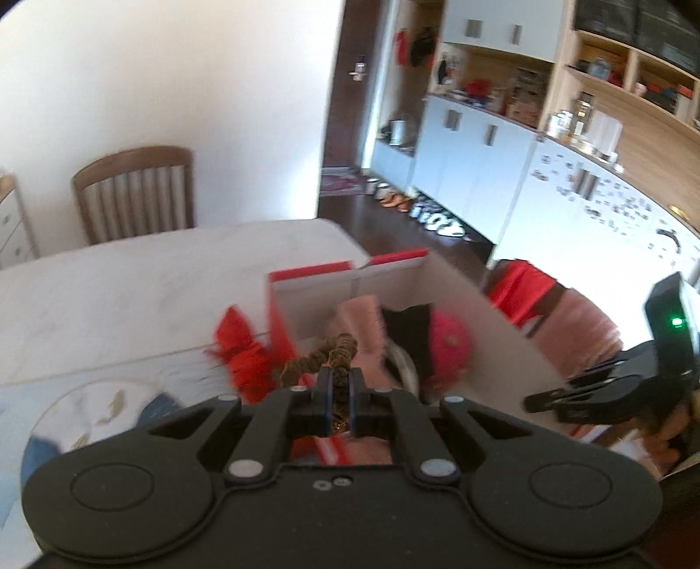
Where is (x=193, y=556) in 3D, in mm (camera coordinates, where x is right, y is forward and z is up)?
(-24, 35, -40)

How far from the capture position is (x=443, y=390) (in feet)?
1.16

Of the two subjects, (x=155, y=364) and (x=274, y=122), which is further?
(x=274, y=122)

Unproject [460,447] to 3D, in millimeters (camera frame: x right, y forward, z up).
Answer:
(30, 76, -39)

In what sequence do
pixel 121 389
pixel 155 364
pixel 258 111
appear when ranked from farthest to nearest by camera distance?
pixel 258 111 > pixel 155 364 > pixel 121 389

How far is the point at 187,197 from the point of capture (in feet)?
3.33

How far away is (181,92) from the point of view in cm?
85.0

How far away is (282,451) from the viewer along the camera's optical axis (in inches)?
2.78

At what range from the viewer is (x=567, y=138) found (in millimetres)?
1357

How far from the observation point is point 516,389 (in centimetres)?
30.0

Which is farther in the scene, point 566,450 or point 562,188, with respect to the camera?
point 562,188

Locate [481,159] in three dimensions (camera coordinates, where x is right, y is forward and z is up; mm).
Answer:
(880, 1851, 899)

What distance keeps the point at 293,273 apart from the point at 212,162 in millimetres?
1002

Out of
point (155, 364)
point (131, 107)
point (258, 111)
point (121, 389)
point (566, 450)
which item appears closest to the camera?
point (566, 450)

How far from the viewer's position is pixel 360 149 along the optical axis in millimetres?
2926

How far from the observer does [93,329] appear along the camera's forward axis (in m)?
0.34

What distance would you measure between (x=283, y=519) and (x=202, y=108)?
123.1 centimetres

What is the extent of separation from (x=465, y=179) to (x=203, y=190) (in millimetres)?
1682

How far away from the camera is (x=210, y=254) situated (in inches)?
19.87

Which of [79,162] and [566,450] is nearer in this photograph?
[566,450]

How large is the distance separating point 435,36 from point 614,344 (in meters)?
2.84

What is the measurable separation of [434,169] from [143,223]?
2.01 meters

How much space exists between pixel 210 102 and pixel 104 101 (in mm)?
399
